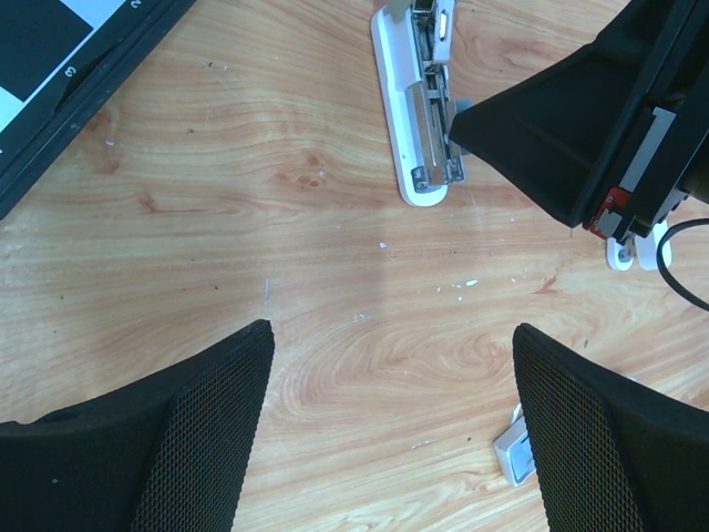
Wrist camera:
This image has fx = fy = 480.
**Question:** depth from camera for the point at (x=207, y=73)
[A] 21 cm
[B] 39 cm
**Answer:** [A] 21 cm

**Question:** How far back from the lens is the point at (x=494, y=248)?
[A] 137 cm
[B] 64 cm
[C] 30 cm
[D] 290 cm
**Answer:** [C] 30 cm

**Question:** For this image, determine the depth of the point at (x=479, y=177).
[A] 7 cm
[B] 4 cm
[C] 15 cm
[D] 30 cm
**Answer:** [D] 30 cm

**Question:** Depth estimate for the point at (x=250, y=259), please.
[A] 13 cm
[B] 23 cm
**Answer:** [B] 23 cm

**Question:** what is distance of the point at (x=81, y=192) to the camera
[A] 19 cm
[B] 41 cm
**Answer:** [A] 19 cm

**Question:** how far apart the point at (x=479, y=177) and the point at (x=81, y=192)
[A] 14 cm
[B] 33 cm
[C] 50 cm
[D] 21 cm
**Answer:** [D] 21 cm

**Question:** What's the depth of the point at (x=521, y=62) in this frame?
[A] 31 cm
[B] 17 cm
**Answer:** [A] 31 cm

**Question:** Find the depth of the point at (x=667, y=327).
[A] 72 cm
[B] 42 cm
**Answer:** [B] 42 cm

